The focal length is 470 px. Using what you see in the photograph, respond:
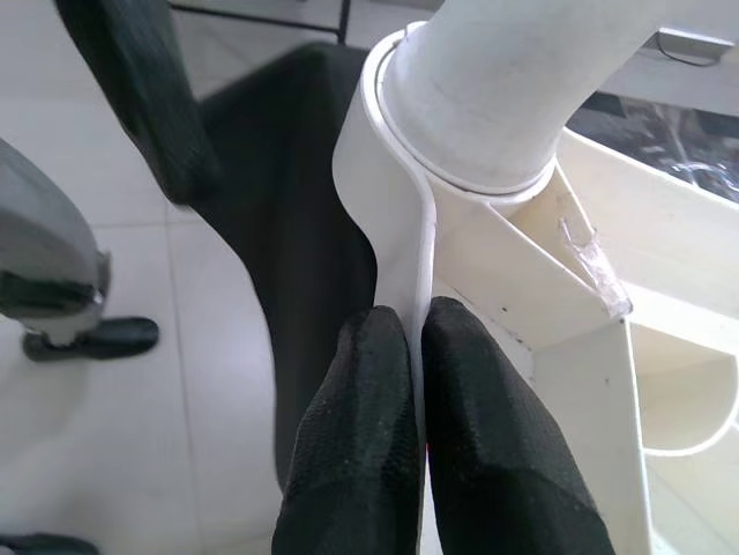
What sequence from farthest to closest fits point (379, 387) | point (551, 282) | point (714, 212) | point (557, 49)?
point (714, 212) → point (551, 282) → point (557, 49) → point (379, 387)

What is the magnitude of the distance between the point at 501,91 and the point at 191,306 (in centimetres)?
81.7

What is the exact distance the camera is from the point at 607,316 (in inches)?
5.44

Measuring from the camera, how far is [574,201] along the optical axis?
132 mm

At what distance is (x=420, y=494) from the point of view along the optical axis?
0.208ft

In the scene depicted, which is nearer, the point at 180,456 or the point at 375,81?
the point at 375,81

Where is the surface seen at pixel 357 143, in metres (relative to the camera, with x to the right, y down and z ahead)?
(-0.002, -0.031, 0.116)

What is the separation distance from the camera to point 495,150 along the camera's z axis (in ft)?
0.354

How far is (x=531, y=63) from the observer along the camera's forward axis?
0.091m

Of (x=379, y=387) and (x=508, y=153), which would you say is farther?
(x=508, y=153)

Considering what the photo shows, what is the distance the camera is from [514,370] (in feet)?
0.233

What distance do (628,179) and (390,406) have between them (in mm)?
161

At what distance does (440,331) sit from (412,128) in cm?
5.1

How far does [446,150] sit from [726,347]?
6.50 inches

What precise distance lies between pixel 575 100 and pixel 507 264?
1.77 inches

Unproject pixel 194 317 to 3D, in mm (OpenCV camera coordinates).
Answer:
(-304, 82, 828)

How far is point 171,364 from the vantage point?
787 millimetres

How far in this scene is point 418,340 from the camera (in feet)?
0.276

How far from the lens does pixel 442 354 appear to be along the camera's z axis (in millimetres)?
73

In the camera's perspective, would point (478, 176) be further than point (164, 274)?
No

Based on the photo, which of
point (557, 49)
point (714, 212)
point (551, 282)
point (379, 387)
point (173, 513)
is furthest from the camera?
point (173, 513)

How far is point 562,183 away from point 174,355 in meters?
0.782

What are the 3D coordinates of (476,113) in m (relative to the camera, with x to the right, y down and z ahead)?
(0.024, -0.034, 0.102)
